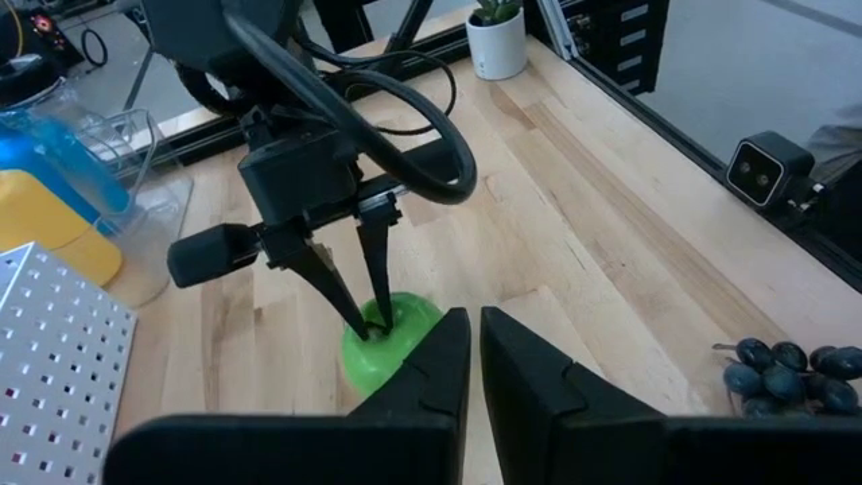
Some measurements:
Which sits nearest the claw tips: the white perforated basket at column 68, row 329 or the dark round fruit at column 788, row 354?
Answer:
The dark round fruit — that one's closer.
